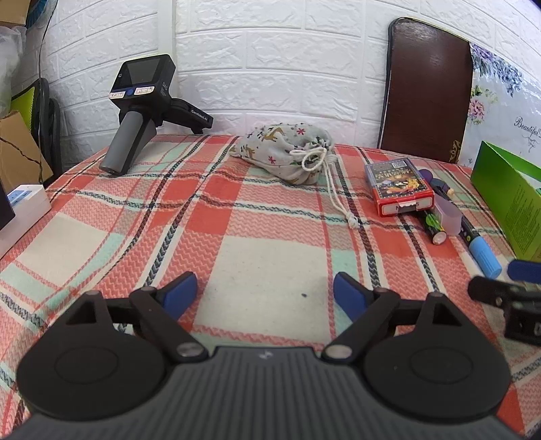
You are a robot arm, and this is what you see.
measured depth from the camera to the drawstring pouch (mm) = 234
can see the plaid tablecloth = Y
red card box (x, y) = <399, 188>
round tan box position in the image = not in the image
